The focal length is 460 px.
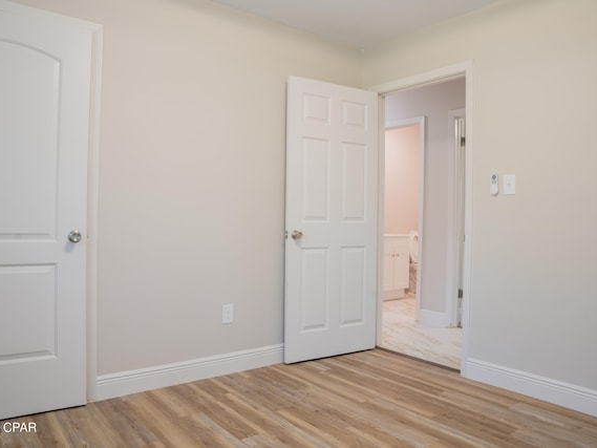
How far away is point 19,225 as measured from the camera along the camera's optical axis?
233 centimetres

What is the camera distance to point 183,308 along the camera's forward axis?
291cm

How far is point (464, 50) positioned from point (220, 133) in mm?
1738

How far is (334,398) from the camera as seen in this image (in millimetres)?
2663

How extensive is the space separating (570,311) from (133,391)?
8.35ft

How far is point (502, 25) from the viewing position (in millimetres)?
2924

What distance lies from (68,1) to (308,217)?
6.41 ft

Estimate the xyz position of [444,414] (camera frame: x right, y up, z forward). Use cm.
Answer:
(77, -101, 244)

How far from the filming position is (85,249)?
8.24ft

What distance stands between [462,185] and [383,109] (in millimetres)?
1344

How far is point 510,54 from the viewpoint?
289 cm

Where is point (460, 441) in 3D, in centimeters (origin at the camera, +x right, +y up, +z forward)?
(75, -100, 214)

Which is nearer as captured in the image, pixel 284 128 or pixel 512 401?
pixel 512 401

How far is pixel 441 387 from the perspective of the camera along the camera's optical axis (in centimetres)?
286

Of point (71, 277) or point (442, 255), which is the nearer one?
point (71, 277)

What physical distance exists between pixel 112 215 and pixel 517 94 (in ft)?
8.32

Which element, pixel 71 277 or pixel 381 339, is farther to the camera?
pixel 381 339

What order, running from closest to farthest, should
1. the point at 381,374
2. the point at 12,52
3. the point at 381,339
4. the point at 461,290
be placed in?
the point at 12,52
the point at 381,374
the point at 381,339
the point at 461,290

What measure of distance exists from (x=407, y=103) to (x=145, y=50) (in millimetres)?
3134

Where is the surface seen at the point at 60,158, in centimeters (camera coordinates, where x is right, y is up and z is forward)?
(-126, 34, 244)

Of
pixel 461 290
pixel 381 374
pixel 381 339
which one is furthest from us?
pixel 461 290

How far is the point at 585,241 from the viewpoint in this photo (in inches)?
101

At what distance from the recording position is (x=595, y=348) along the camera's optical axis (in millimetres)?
2508
